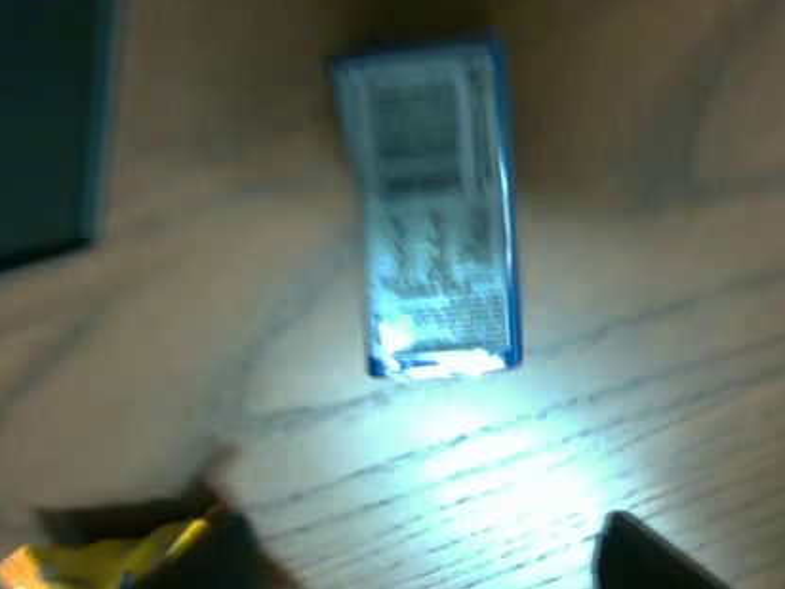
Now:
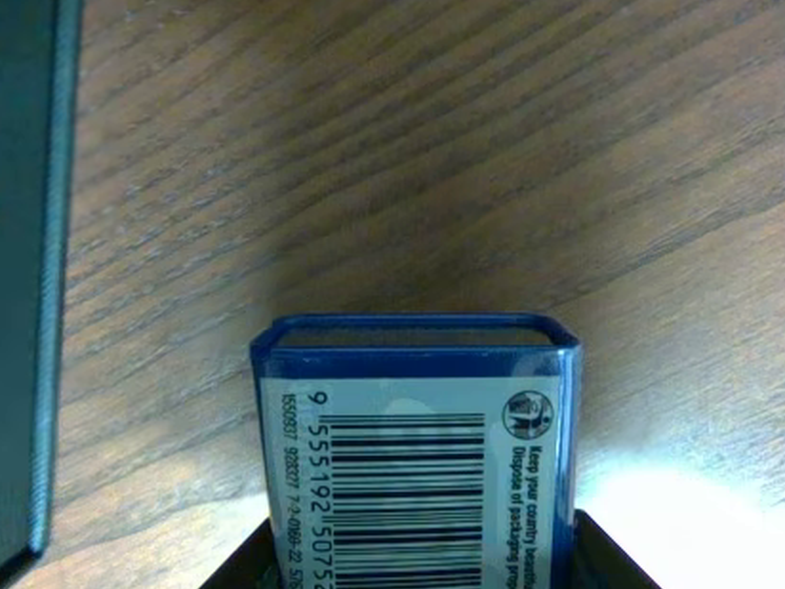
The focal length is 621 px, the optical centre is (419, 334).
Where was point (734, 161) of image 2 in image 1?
out of view
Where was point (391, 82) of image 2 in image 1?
out of view
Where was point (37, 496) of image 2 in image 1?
[93, 200]
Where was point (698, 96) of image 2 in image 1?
out of view
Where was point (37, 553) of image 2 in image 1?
[91, 247]
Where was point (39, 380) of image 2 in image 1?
[98, 108]
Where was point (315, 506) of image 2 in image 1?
moved
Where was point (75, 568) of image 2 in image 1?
[119, 261]
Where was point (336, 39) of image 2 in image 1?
out of view
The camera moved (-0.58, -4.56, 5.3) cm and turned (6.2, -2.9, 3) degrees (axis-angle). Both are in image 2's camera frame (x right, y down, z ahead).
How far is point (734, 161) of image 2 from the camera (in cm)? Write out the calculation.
Match in image 1: out of view, so can't triangulate
Depth by eye ≈ 10.0 cm
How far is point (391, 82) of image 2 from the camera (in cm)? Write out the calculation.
Match in image 1: out of view, so can't triangulate
Depth by eye ≈ 10.3 cm
